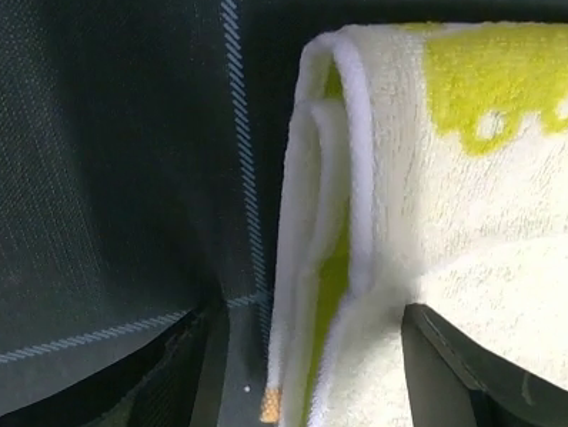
Operator: Depth of the spot at (397, 250) from the viewer?
Robot: ~12.7 cm
Operator: From the camera's point of view, is the spot at (301, 46) more than 20 cm away? Write 1 for yes and 0 for no.
Robot: 0
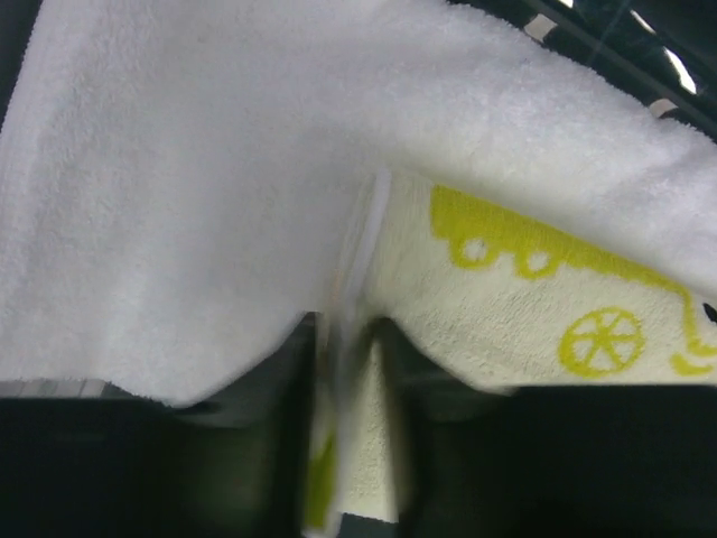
Operator: Depth of the spot at (295, 507) from the viewer?
Robot: ~8.9 cm
Operator: From the camera's point of view, is the spot at (160, 508) more than 9 cm away? Write 1 for yes and 0 for no.
Robot: 0
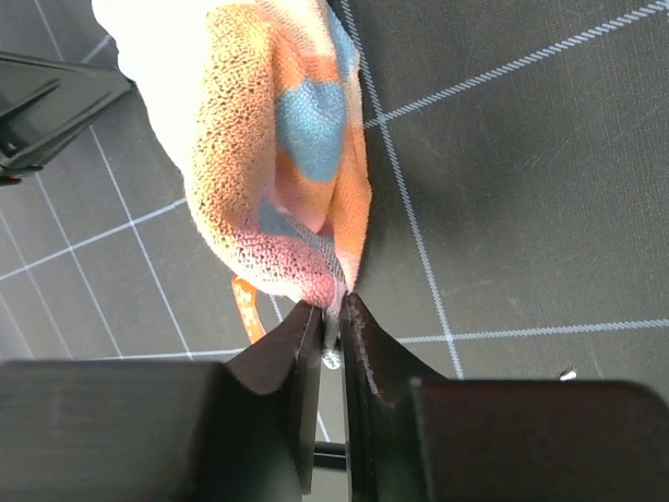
Operator: Depth of the spot at (355, 298) from the viewer?
Robot: ~13.7 cm
Operator: From the camera's point of view, is the spot at (524, 186) more than 11 cm away? Write 1 for yes and 0 for no.
Robot: 1
